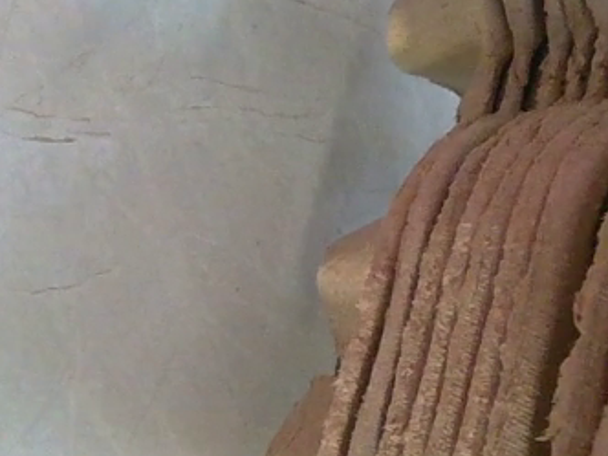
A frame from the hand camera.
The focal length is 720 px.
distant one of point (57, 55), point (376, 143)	Point (376, 143).
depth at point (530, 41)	11.7 centimeters.
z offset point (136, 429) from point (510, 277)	5.0 centimeters.
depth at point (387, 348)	9.7 centimeters.
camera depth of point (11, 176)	12.7 centimeters.
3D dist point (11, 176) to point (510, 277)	8.7 centimeters.
